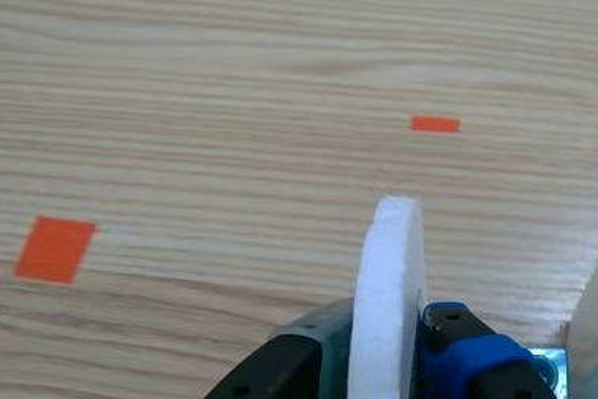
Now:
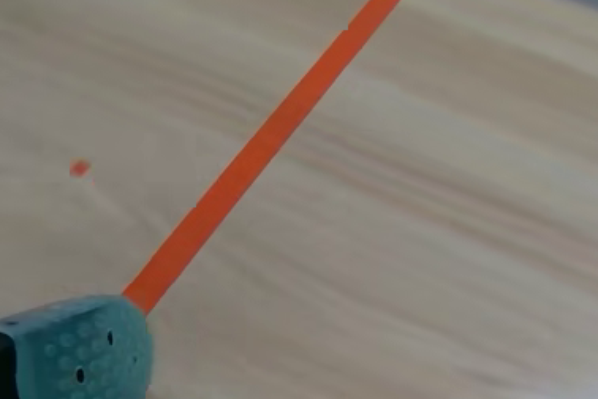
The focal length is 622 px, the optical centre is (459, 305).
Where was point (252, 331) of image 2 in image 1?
out of view
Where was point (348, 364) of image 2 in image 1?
[110, 110]
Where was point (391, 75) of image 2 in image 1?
out of view
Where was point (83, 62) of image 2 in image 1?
out of view
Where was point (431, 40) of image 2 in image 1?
out of view
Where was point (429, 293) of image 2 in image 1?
out of view
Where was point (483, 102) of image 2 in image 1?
out of view
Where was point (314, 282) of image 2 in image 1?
[28, 19]
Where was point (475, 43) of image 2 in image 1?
out of view
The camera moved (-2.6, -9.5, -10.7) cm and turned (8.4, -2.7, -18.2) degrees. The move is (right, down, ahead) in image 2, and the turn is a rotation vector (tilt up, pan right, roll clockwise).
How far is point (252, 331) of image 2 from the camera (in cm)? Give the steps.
Same point in image 1: out of view, so can't triangulate
Estimated depth ≈ 32.4 cm
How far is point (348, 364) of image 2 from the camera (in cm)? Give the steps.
Same point in image 1: (110, 110)
Lens distortion: small
With the camera's turn undone = (110, 110) rotated by (-8.4, 2.7, 18.2) degrees = (220, 121)
Disparity in y = 121 - 364 = -243 px
Pixels from centre = 121 - 305 = -184 px
Depth = (focal length × move down - pixels from centre × move ahead) / disparity = (622 × (-9.5) - (-184) × (-10.7)) / (-243) = (-5909 - 1968.8) / (-243) = -7877.8 / (-243) = 32.4 cm
